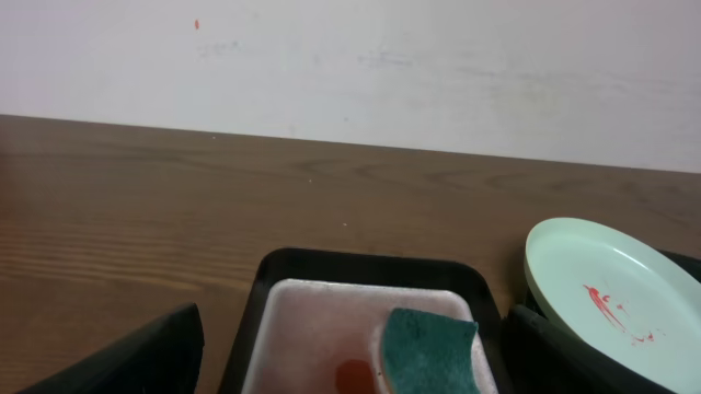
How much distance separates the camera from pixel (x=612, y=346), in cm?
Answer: 28.7
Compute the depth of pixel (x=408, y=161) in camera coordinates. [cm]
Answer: 56.8
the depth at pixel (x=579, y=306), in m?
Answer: 0.315
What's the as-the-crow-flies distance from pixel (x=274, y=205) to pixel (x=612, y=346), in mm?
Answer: 355
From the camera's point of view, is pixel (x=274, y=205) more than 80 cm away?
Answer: no
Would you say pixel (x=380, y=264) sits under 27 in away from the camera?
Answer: yes
